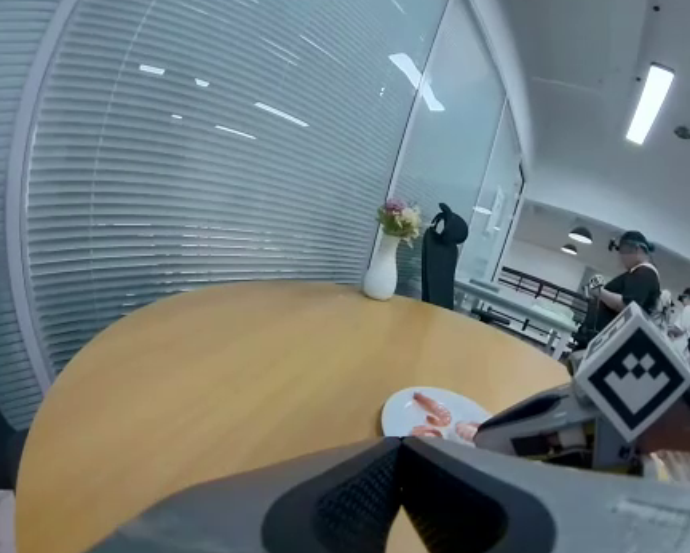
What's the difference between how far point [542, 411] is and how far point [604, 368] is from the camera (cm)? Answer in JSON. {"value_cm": 6.8}
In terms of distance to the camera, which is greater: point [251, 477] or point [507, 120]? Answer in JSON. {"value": "point [507, 120]"}
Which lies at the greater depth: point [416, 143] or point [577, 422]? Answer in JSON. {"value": "point [416, 143]"}
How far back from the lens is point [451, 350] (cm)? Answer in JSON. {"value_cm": 45.1}
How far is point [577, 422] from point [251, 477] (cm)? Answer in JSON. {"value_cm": 21.6}
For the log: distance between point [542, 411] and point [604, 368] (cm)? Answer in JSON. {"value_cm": 10.2}
